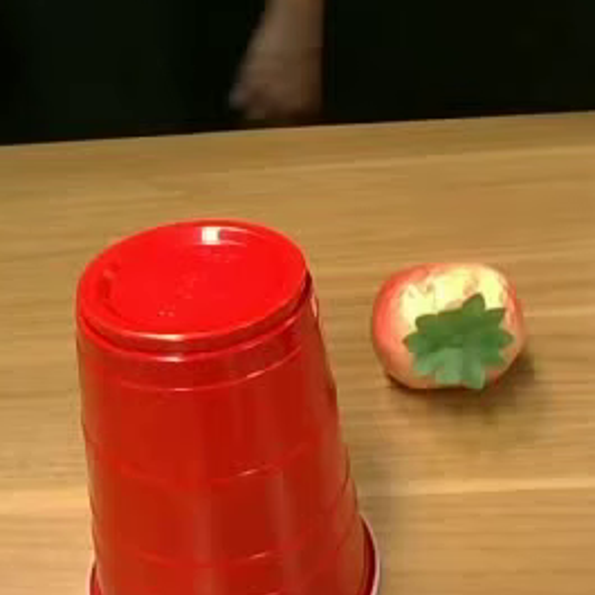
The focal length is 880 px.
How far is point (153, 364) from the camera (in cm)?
20.9
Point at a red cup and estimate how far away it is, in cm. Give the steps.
Location: (236, 569)
Edges: (90, 465), (343, 451)
Size in pixels = sqrt((343 - 90)^2 + (465 - 451)^2) = 253 px
Real size: about 6.9 cm
Depth = focal length * real size / size in pixels = 880 * 6.9 / 253 = 24.0 cm
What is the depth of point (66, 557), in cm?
29.9
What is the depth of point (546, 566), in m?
0.281
